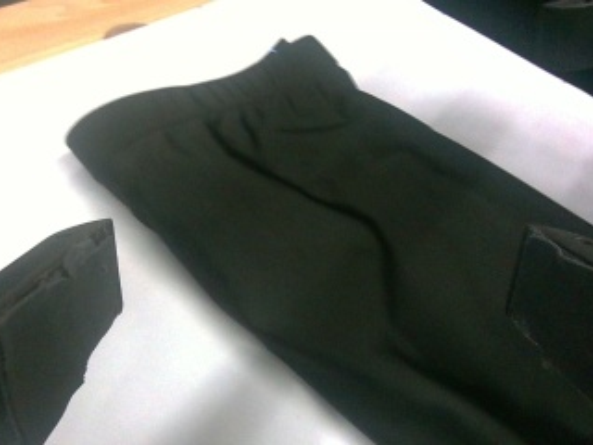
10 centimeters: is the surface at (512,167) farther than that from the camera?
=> yes
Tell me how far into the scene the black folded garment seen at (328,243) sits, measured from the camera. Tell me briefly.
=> Looks like 19.8 centimeters.
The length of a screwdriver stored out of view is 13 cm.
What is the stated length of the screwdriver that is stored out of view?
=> The stated length of the screwdriver is 13 cm.
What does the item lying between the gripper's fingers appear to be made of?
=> It appears to be made of a soft, dark fabric.
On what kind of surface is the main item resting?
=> A flat white surface
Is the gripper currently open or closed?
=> Open
